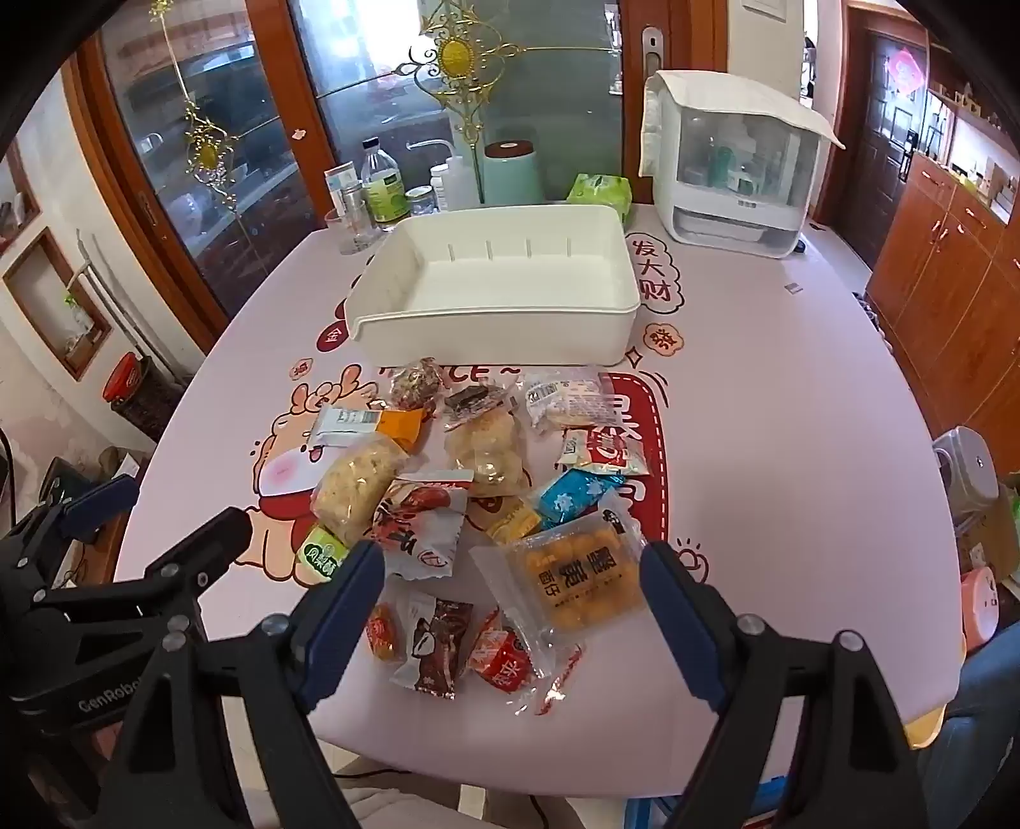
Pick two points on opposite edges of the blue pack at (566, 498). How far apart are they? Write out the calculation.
Physical size ≈ 6.5 cm
Opposite edges: (540, 516), (605, 473)
Apparent size = √((605 - 540)² + (516 - 473)²) = 78 px
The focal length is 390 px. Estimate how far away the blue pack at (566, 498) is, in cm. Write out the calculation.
Distance = focal length × physical size / apparent size = 390 × 6.5 / 78 = 32.5 cm
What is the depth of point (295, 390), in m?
0.454
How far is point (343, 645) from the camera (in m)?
0.080
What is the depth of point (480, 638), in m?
0.258
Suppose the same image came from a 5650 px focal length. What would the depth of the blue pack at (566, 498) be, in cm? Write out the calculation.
Distance = focal length × physical size / apparent size = 5650 × 6.5 / 78 = 470.8 cm
